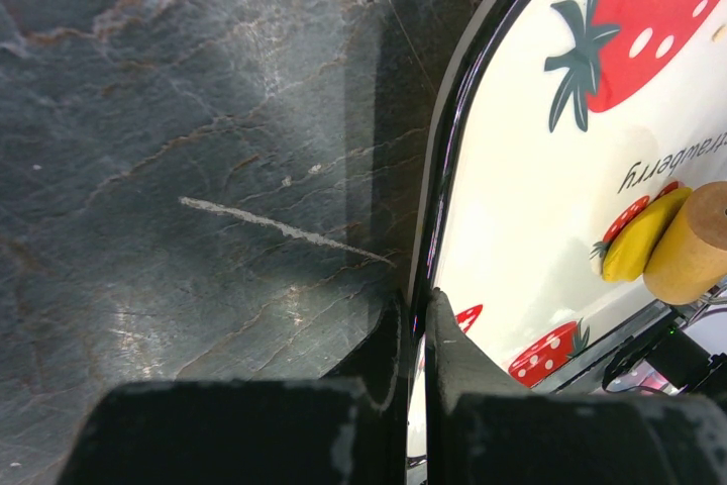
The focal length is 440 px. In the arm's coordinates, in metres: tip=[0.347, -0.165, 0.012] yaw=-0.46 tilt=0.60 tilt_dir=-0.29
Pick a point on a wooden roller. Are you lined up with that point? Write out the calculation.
Wooden roller: at (711, 239)
Going straight down, the gripper lands at: (410, 288)
Error right in the picture ≈ 0.163 m
Error up in the picture ≈ -0.038 m (measured parallel to the ground, though from here the point appears above the landing spot)
Picture right, in the arm's axes = (cos(yaw), sin(yaw)) = (cos(-0.46), sin(-0.46)) = (0.896, -0.444)
Picture up, in the arm's axes = (-sin(yaw), cos(yaw)) = (0.444, 0.896)
Move = error right × picture right + error up × picture up = 0.163 × (0.896, -0.444) + (-0.038) × (0.444, 0.896) = (0.129, -0.106) m
Target = tip + move = (0.347, -0.165) + (0.129, -0.106) = (0.476, -0.271) m
Length of the move = √(0.129² + (-0.106)²) = 0.167 m
Lined up (within 0.02 m)? 0.167 ≥ 0.02, so no
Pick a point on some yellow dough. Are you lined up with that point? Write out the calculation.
Yellow dough: at (630, 250)
Going straight down, the gripper lands at: (410, 288)
Error right in the picture ≈ 0.145 m
Error up in the picture ≈ -0.060 m (measured parallel to the ground, though from here the point appears above the landing spot)
Picture right, in the arm's axes = (cos(yaw), sin(yaw)) = (cos(-0.46), sin(-0.46)) = (0.896, -0.444)
Picture up, in the arm's axes = (-sin(yaw), cos(yaw)) = (0.444, 0.896)
Move = error right × picture right + error up × picture up = 0.145 × (0.896, -0.444) + (-0.060) × (0.444, 0.896) = (0.103, -0.118) m
Target = tip + move = (0.347, -0.165) + (0.103, -0.118) = (0.450, -0.283) m
Length of the move = √(0.103² + (-0.118)²) = 0.157 m
Lined up (within 0.02 m)? 0.157 ≥ 0.02, so no
